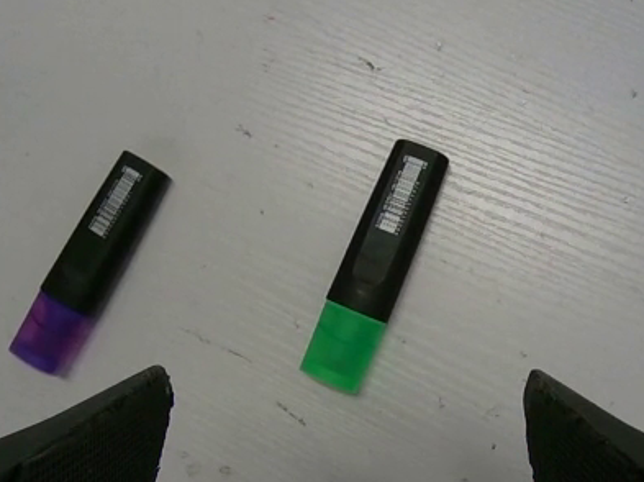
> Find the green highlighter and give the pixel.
[376, 266]
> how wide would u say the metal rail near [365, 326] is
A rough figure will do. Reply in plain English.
There isn't a metal rail in this view.
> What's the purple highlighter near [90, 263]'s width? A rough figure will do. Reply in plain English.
From the image, the width of the purple highlighter near [90, 263] is estimated at 1 inch.
